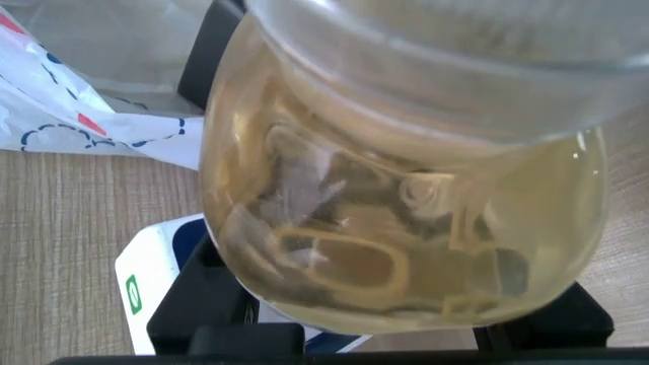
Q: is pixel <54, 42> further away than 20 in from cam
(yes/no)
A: no
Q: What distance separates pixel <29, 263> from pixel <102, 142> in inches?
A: I'd say 2.7 in.
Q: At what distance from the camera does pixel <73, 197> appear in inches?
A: 7.0 in.
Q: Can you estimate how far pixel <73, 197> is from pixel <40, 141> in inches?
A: Looks like 1.3 in.
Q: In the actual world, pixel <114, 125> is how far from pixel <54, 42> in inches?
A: 4.9 in
